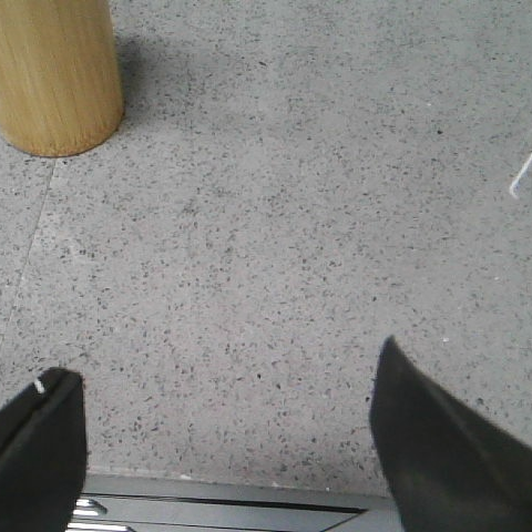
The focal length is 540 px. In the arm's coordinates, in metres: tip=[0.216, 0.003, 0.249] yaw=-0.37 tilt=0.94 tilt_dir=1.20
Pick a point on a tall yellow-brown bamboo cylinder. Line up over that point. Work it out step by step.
Tall yellow-brown bamboo cylinder: pixel (42, 54)
Going straight down, the gripper lands at: (232, 509)
Gap right in the picture ~ -0.087 m
Gap up in the picture ~ 0.195 m
Picture right, in the arm's axes = (cos(yaw), sin(yaw)) = (cos(-0.37), sin(-0.37)) = (0.932, -0.362)
Picture up, in the arm's axes = (-sin(yaw), cos(yaw)) = (0.362, 0.932)
Move = gap right * picture right + gap up * picture up = -0.087 * (0.932, -0.362) + 0.195 * (0.362, 0.932) = (-0.010, 0.213) m
New position = tip + move = (0.216, 0.003) + (-0.010, 0.213) = (0.206, 0.216) m
Distance to move = sqrt((-0.010)**2 + 0.213**2) = 0.213 m
Lined up to begin with (within 0.02 m)? 0.213 >= 0.02, so no
